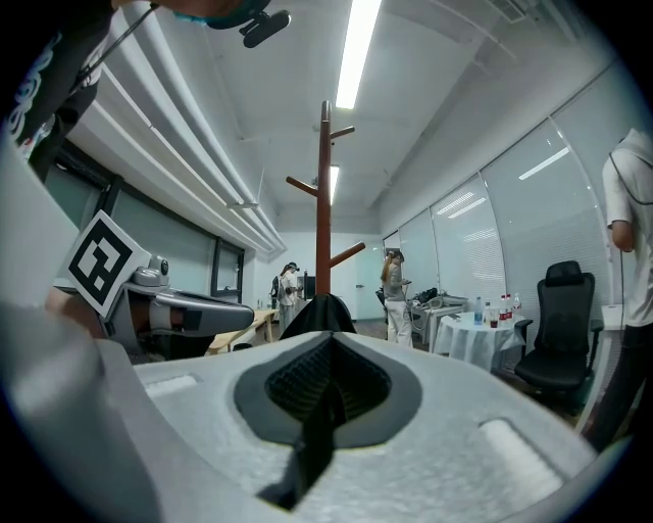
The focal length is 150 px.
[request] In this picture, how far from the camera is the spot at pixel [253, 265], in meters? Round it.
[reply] 3.22
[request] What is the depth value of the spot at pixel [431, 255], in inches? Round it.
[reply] 97
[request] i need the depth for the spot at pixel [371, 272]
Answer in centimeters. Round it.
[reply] 438
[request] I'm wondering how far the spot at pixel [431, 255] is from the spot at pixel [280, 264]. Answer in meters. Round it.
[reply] 3.67
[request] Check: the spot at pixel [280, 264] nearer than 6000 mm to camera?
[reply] yes
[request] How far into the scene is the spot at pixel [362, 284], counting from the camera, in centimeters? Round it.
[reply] 430
